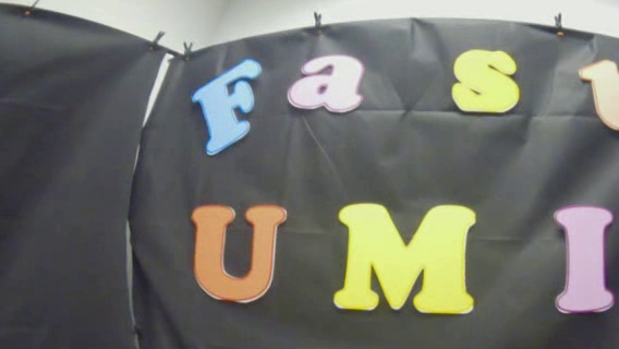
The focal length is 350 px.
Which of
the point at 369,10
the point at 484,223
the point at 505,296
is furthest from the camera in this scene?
the point at 369,10

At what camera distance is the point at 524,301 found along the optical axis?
641 millimetres

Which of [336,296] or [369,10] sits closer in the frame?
[336,296]

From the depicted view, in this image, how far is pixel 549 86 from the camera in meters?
0.822

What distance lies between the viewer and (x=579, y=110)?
759 mm

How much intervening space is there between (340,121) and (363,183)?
23.2cm

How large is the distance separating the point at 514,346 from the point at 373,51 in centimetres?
106.2

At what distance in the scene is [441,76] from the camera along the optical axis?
37.31 inches

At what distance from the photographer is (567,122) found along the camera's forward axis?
757mm

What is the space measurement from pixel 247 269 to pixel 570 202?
0.882 meters

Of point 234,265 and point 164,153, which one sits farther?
point 164,153

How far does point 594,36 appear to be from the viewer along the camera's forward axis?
82.6cm

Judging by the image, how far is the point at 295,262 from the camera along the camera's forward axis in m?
0.904

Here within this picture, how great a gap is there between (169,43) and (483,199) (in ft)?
4.818

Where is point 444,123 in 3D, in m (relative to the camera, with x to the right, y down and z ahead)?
(0.348, -0.168, 0.892)

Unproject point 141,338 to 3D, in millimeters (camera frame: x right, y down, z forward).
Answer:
(-639, 577, 994)

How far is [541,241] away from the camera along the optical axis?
0.682m

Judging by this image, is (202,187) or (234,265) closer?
(234,265)

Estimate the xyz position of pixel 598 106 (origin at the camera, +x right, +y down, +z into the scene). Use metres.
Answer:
(0.777, -0.286, 0.736)

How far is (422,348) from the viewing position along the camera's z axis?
0.696 metres

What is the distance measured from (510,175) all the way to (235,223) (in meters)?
0.770

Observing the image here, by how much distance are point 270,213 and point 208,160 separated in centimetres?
33.5

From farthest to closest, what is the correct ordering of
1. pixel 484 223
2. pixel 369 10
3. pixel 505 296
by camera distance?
pixel 369 10 > pixel 484 223 > pixel 505 296
